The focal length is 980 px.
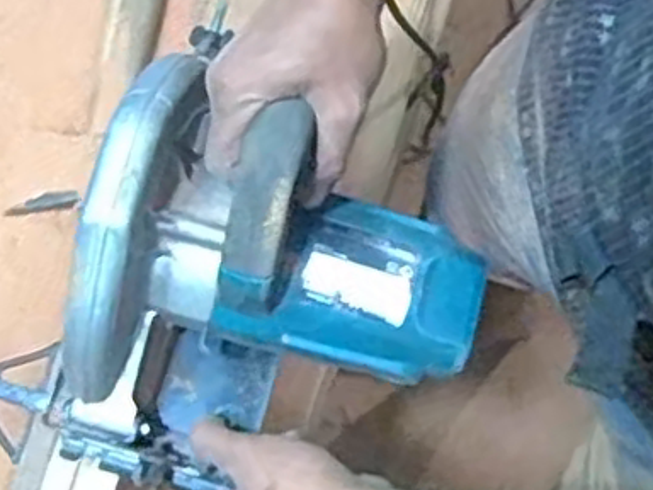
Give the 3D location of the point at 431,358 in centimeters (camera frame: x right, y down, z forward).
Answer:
(5.6, 6.2, 54.9)

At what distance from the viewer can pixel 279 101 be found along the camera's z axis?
484 millimetres

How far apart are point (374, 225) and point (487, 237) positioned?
0.205 m

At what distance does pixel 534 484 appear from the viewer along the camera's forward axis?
4.188ft

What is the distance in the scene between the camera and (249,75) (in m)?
0.482

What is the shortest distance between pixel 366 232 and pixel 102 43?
0.347 m

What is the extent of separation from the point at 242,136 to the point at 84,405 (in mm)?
188

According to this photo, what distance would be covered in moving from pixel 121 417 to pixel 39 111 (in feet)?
1.042

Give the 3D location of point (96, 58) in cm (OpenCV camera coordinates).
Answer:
(-18.8, -15.1, 78.3)

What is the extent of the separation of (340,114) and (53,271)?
0.331 metres

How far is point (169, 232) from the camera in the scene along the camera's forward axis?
534 millimetres

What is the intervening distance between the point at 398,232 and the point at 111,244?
164 millimetres

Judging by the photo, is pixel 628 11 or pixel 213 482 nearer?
pixel 628 11

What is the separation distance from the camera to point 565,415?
4.305ft

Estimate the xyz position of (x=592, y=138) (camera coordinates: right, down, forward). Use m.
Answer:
(0.119, -0.048, 0.450)

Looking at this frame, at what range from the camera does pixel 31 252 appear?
0.741m

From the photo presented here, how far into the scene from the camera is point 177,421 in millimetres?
600

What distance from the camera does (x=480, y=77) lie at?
29.31 inches

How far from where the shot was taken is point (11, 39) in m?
0.803
